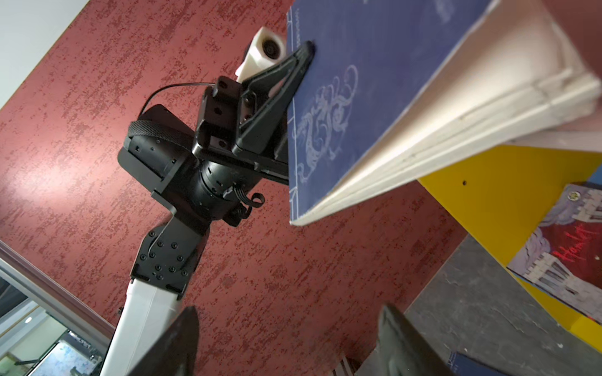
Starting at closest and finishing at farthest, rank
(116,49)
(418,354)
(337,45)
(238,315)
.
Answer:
(418,354)
(337,45)
(116,49)
(238,315)

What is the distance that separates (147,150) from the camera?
266 millimetres

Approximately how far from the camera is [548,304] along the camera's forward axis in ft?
1.404

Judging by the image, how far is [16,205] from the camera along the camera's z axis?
22.68 inches

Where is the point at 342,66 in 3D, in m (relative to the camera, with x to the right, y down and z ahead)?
(0.021, -0.058, 0.140)

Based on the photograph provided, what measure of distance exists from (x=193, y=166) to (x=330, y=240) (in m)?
0.478

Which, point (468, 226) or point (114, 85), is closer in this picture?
point (468, 226)

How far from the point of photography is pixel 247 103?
0.221 m

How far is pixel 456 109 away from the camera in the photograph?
0.288 ft

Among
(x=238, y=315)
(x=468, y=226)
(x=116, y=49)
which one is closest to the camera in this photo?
(x=468, y=226)

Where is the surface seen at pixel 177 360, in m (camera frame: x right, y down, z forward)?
(-0.034, 0.045, 0.081)

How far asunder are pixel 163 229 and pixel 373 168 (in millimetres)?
228

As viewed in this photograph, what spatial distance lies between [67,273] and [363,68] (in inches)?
30.43

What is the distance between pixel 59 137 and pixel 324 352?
0.769 m

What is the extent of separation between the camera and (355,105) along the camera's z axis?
0.124m

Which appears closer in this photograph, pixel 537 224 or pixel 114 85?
pixel 537 224

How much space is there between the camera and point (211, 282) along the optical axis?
669 millimetres

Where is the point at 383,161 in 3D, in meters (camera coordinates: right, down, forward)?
(0.031, -0.010, 0.110)

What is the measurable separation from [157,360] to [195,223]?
22.0 centimetres

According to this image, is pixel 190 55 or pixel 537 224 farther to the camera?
pixel 190 55

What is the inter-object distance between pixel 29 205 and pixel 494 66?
0.816m

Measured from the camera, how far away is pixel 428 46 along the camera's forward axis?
86 millimetres

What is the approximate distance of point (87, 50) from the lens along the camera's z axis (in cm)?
54.5
